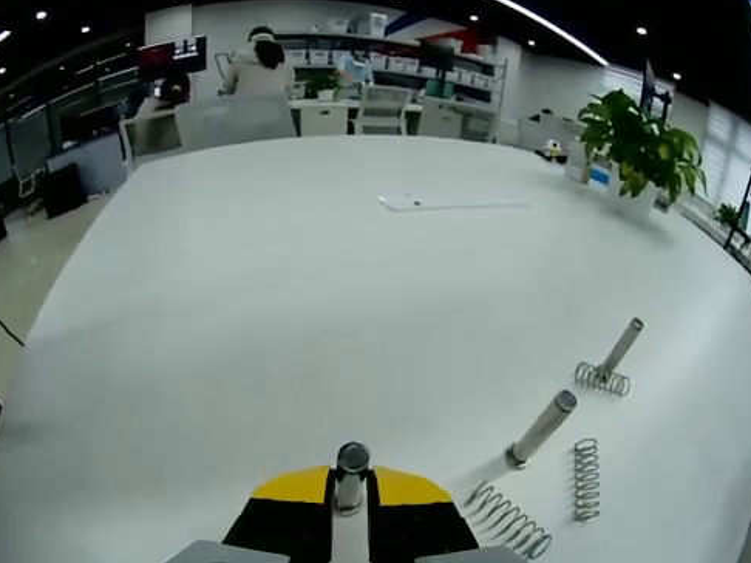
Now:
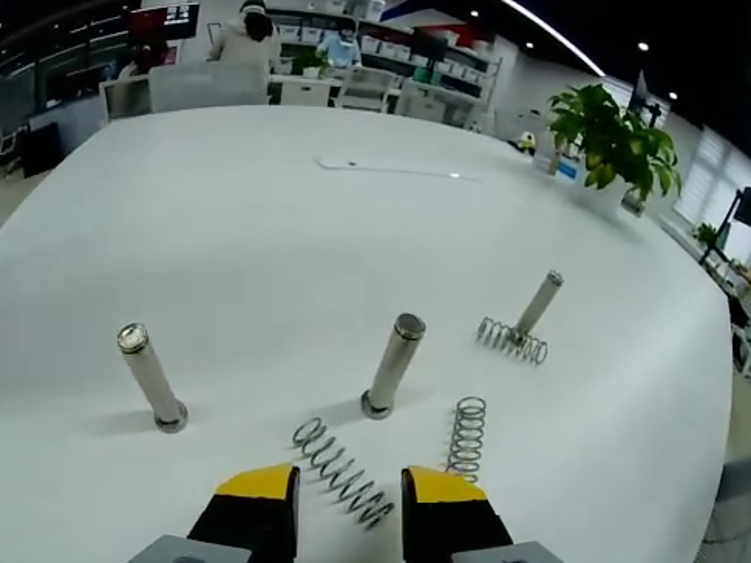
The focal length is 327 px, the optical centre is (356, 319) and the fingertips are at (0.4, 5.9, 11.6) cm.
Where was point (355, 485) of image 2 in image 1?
[523, 532]
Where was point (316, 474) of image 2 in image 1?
[487, 526]
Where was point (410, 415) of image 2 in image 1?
[541, 461]
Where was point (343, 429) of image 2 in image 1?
[498, 482]
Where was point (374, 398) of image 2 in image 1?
[519, 453]
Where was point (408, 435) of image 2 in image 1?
[540, 478]
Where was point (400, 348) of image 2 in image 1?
[555, 418]
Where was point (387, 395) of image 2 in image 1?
[531, 450]
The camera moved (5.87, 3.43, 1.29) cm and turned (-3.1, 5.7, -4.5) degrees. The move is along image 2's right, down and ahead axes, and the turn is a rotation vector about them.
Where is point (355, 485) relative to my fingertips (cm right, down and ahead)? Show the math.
Match in image 1: (523, 532)
Lens distortion: too large to triangulate
Depth ~ 12.8 cm
Right of the camera ~ -0.1 cm
Down from the camera ~ 7.1 cm
Offset = (right, down, depth) - fingertips = (-0.1, 7.1, 12.8) - (0.4, 5.9, 11.6) = (-0.5, 1.2, 1.2) cm
If I closed now, would that point be between the fingertips? maybe
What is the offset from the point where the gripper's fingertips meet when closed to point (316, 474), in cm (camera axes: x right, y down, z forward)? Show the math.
Match in image 1: (487, 526)
Lens distortion: too large to triangulate
Depth ~ 12.8 cm
Right of the camera ~ -1.7 cm
Down from the camera ~ 6.6 cm
Offset = (right, down, depth) - fingertips = (-1.7, 6.6, 12.8) - (0.4, 5.9, 11.6) = (-2.1, 0.7, 1.2) cm
If I closed now, would that point be between the fingertips? maybe
